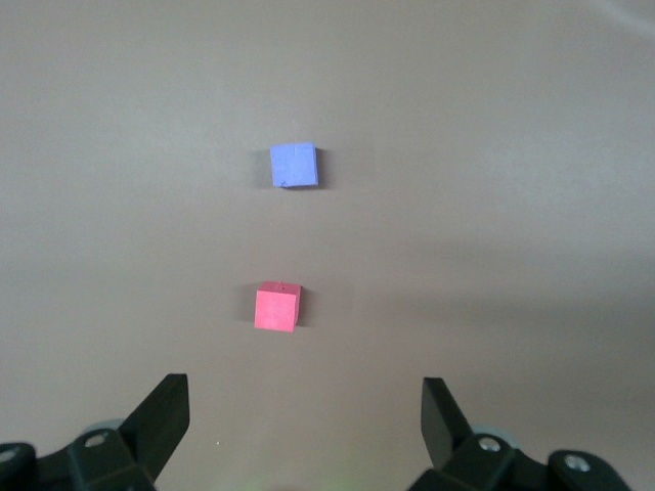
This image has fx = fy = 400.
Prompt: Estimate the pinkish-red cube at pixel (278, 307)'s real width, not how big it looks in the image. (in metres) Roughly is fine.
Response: Around 0.07 m across.

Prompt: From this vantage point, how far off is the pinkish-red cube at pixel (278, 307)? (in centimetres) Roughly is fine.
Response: Depth: 60 cm.

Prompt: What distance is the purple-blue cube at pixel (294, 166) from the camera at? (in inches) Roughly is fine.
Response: Estimated at 22 in.

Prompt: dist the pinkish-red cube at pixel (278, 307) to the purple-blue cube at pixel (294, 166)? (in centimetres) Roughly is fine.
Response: 21 cm or so.

